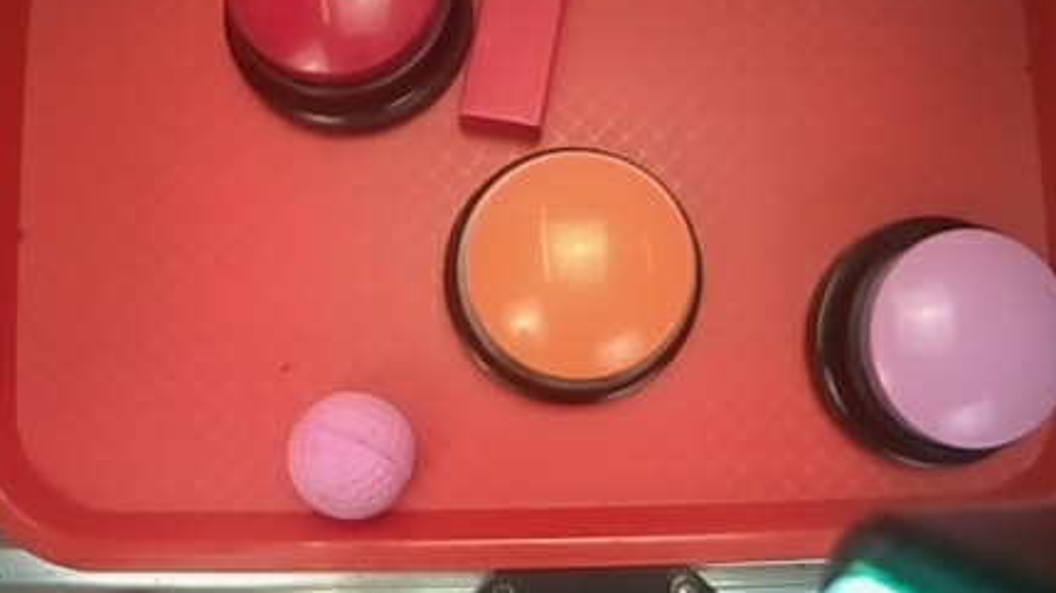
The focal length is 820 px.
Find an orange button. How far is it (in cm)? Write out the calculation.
Location: (574, 269)
Edge pixels: (461, 330), (686, 218)
Span in pixels = sqrt((686 - 461)**2 + (330 - 218)**2) = 251 px
True span ~ 8.0 cm
Distance from the camera = focal length * true span / span in pixels = 820 * 8.0 / 251 = 26.1 cm
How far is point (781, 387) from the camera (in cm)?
28.5
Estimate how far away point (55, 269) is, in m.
0.28
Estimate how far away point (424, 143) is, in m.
0.29
